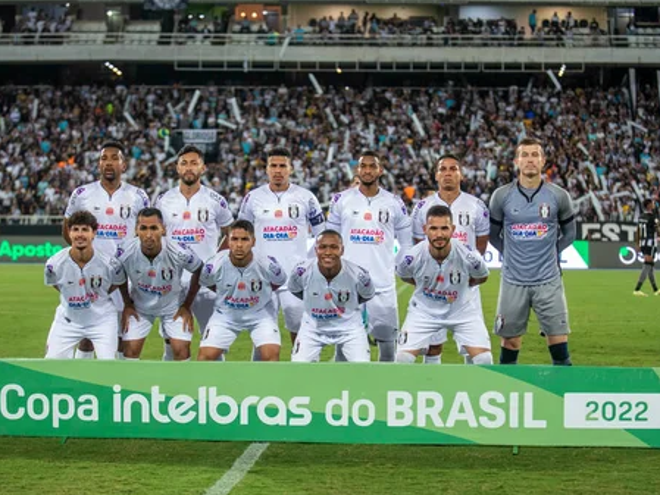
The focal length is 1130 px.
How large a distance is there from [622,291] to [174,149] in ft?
67.5

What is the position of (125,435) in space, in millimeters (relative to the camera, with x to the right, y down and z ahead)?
(-1375, 1266, 7560)

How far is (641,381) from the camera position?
287 inches

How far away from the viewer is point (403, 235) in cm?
1041

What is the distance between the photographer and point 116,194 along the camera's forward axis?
1037 cm

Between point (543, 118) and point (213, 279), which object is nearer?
point (213, 279)

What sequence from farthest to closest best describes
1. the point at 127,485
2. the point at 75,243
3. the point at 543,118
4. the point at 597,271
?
1. the point at 543,118
2. the point at 597,271
3. the point at 75,243
4. the point at 127,485

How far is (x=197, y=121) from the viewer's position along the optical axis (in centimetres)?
4189

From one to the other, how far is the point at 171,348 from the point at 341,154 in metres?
30.2

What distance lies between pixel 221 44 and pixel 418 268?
126 feet

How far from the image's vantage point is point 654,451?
778 centimetres

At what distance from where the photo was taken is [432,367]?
7.34m

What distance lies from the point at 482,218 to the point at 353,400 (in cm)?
328

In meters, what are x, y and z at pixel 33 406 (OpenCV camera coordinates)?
(-2.01, 1.07, 7.58)

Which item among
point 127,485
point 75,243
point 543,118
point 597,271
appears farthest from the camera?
point 543,118

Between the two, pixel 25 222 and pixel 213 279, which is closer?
pixel 213 279

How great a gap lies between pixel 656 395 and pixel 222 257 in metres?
3.75

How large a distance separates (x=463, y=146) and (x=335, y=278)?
32.6 meters

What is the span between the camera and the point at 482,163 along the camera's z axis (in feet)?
128

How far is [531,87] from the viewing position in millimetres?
45583

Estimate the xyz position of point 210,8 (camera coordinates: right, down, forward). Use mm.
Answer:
(-5042, -10145, 47768)

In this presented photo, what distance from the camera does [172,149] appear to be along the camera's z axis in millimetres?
40458

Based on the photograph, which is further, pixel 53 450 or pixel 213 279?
pixel 213 279
